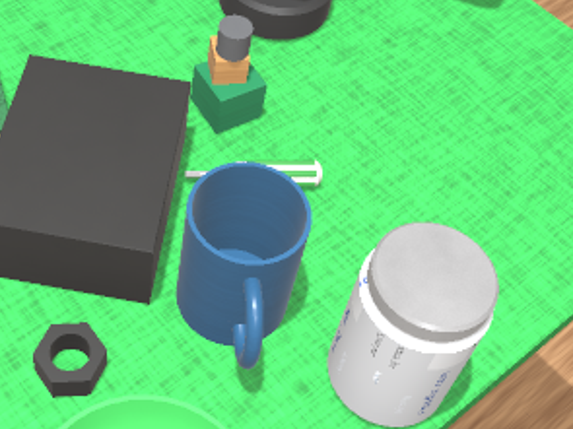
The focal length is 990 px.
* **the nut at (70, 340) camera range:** 60 cm
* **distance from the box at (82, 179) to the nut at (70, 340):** 10 cm
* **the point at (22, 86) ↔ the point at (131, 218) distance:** 13 cm
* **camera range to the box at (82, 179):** 61 cm
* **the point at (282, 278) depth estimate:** 58 cm
